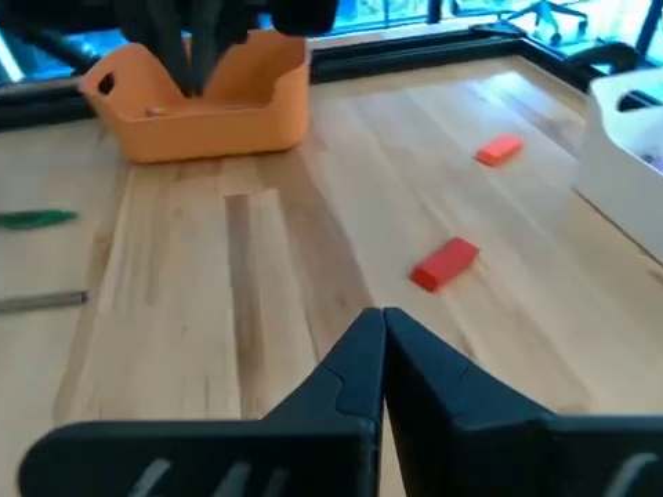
**Find the distance between the surface at (60, 275) and the camera.
Options: 70.5cm | 32.6cm**
32.6cm

**Find the distance between the surface at (526, 372) and the camera.
Options: 23.9cm | 14.8cm**
23.9cm

**what depth is the surface at (608, 90) at
Options: 15.5cm | 32.3cm**
32.3cm

**If you stretched a string from the surface at (60, 275) straight to the surface at (346, 305), how long would it be?
Options: 21.0cm | 8.8cm | 13.6cm**
21.0cm

**How far is the surface at (347, 311) from me, looking through this camera?
Options: 175.8cm | 51.7cm | 95.4cm | 28.1cm**
28.1cm

**Depth of the surface at (171, 354) from the viewer?
Options: 13.3cm | 26.5cm**
26.5cm

**Please give distance of the surface at (199, 245) from the surface at (171, 354).
Options: 10.0cm | 5.4cm**
10.0cm

**How far away from the viewer does the surface at (346, 305) sit?
Options: 127.7cm | 13.4cm | 28.5cm | 60.3cm**
28.5cm

